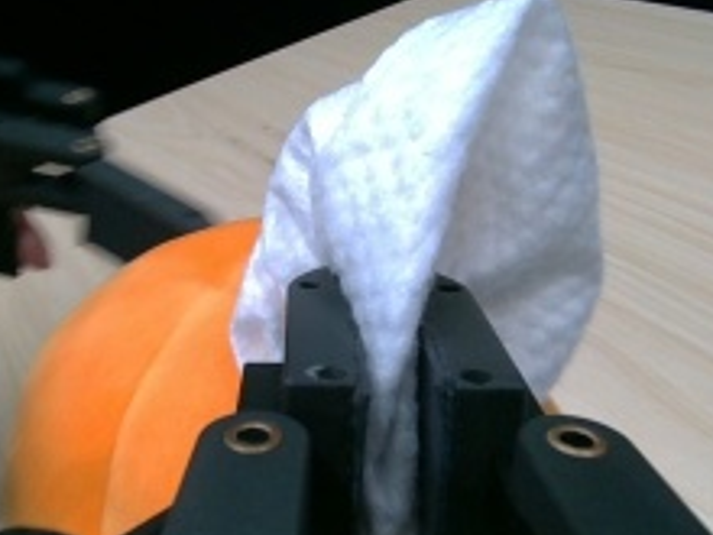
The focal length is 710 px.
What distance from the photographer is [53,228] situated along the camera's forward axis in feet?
1.287

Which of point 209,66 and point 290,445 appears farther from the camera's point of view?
point 209,66

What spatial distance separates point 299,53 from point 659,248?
1.140 ft

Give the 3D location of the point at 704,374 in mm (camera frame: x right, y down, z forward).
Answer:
(122, 38, 257)

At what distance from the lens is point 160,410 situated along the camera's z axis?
10.0cm

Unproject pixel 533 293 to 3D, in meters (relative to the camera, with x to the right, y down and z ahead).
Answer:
(0.027, 0.004, 0.110)

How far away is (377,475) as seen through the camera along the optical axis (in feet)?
0.278

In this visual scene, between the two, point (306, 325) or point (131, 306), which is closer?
point (306, 325)

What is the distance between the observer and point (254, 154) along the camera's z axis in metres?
0.434

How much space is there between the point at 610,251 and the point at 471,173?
0.239 m

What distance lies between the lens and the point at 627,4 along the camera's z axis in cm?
55.9

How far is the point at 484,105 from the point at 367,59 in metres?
0.470

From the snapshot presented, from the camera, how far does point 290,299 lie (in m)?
0.092

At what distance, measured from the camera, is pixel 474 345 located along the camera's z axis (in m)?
0.082

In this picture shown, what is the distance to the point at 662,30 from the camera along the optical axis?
1.674ft

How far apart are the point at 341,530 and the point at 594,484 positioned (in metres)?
0.027

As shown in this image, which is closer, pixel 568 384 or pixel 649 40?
pixel 568 384

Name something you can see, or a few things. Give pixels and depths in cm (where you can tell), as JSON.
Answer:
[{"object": "white wipe", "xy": [458, 189]}, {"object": "orange ball", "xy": [134, 371], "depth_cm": 10.5}]
